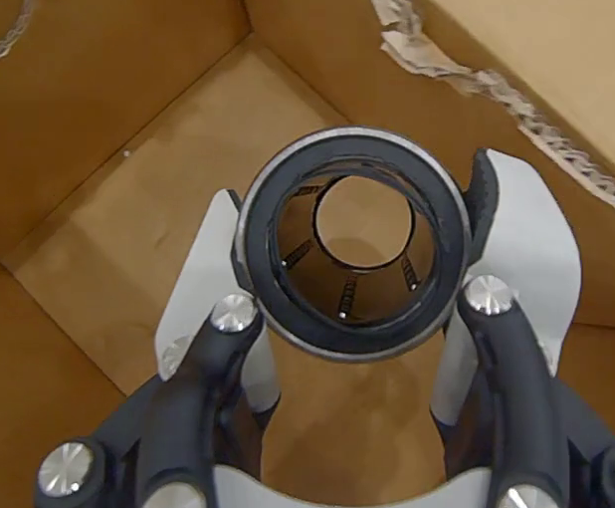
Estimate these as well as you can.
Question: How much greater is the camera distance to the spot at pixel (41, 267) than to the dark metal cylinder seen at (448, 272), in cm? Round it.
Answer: 22 centimetres

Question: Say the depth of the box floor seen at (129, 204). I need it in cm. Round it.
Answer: 31 centimetres

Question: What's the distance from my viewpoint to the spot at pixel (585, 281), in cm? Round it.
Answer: 22 centimetres

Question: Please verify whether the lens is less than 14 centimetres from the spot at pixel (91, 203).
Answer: no

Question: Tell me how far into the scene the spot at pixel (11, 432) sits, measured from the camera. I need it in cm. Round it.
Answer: 21 centimetres

